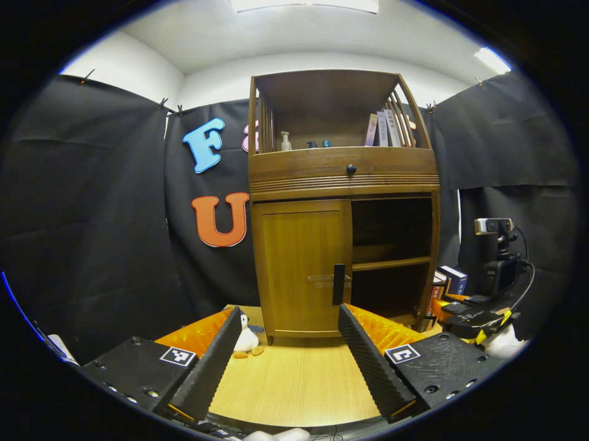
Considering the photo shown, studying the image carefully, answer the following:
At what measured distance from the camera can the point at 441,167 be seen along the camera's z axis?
0.906 meters

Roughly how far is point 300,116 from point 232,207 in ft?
1.908

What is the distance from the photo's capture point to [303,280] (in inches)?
20.29

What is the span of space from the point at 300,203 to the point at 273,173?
4.32 inches

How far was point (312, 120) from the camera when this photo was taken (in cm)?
78.4

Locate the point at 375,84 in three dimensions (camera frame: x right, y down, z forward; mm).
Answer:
(308, -588, 522)

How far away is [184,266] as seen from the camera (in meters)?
0.921

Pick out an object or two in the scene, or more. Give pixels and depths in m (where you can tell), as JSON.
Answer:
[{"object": "table", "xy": [296, 380]}, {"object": "cabinet", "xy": [341, 202], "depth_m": 0.474}, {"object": "bottle", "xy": [285, 141], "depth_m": 0.749}]

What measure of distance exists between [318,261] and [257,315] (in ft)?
1.908

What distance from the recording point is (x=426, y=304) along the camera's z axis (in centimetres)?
45.4

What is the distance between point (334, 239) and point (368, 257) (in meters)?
0.163

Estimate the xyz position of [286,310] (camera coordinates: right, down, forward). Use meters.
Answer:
(-0.023, 0.309, 0.534)

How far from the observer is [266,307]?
0.543 meters

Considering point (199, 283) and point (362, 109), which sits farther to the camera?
point (199, 283)

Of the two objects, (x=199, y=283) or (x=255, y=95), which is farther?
(x=199, y=283)

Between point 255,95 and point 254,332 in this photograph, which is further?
point 254,332

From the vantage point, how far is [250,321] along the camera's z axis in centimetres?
78.3

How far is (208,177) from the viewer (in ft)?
2.958
